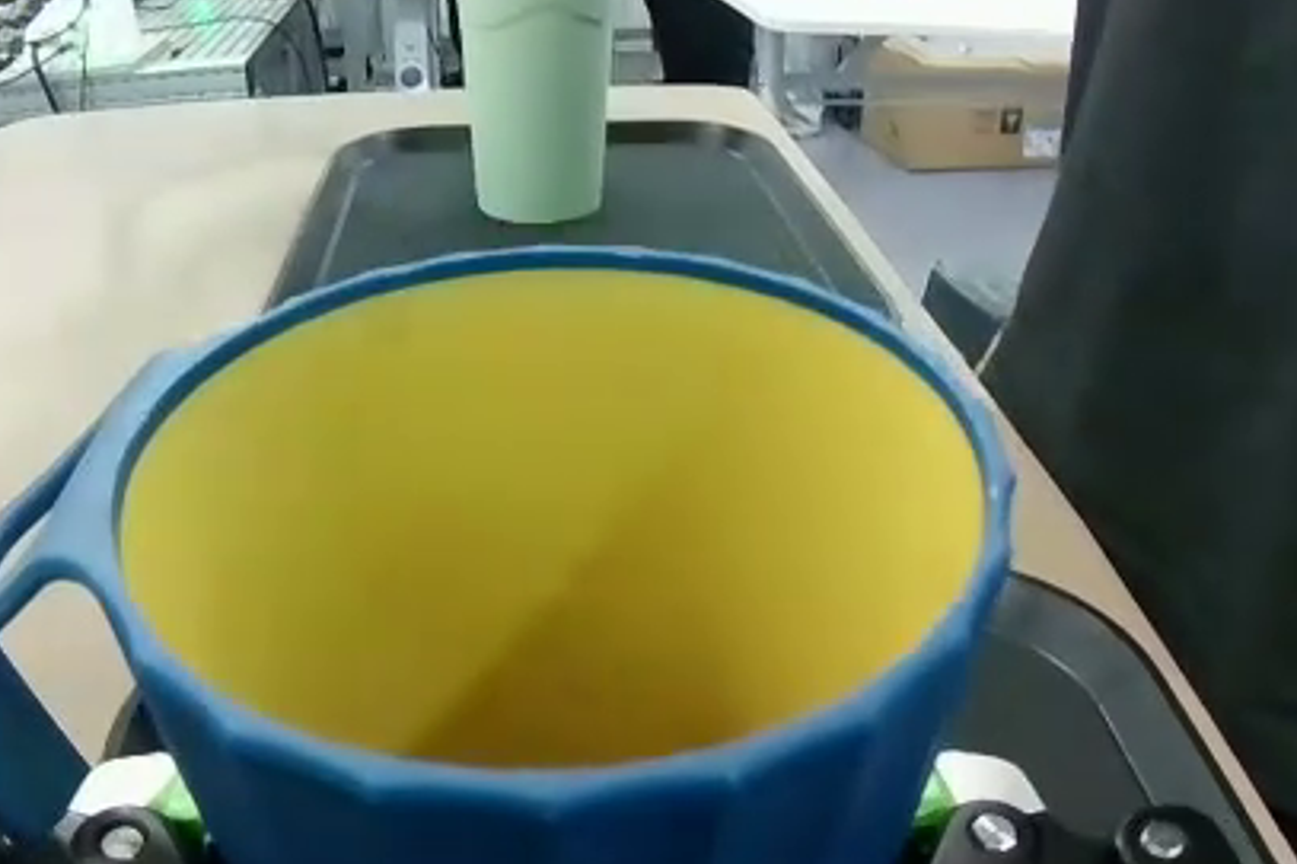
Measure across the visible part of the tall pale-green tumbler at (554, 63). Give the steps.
Real span ≈ 7.2 cm
Endpoints: (466, 63), (610, 63)
Span in pixels = 610 − 466 = 144 px
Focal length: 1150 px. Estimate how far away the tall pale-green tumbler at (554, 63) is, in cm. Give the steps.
Depth = focal length × real span / span in pixels = 1150 × 7.2 / 144 = 57.5 cm
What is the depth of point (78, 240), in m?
0.600
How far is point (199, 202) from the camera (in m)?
0.650
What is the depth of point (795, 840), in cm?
7.0
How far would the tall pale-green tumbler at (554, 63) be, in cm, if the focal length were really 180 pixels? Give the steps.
Depth = focal length × real span / span in pixels = 180 × 7.2 / 144 = 9.0 cm
